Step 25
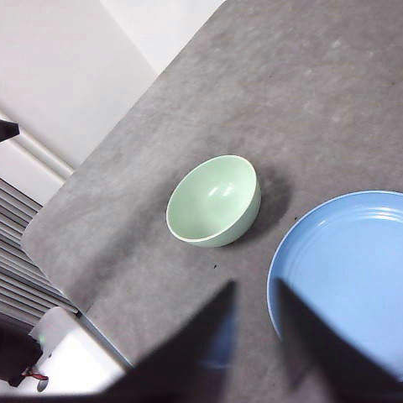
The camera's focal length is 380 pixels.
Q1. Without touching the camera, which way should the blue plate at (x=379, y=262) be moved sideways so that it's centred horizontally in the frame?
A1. left

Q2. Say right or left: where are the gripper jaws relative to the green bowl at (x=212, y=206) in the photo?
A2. right

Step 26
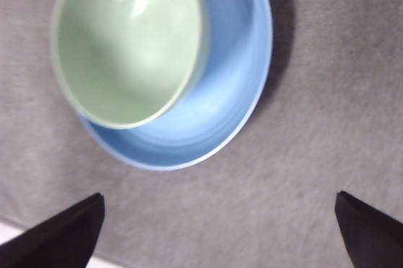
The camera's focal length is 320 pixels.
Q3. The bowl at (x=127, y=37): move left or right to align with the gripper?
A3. right

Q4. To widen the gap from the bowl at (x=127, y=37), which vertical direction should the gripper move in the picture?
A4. down

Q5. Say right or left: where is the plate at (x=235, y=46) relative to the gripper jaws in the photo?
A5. right

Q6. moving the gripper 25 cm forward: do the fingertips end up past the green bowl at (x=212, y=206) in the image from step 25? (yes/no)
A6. No.

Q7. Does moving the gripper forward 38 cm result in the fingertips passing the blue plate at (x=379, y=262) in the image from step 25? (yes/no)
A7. Yes.

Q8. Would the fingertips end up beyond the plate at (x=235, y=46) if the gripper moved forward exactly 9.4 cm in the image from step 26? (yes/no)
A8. No.

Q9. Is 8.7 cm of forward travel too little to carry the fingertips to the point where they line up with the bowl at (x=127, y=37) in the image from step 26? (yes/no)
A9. Yes.

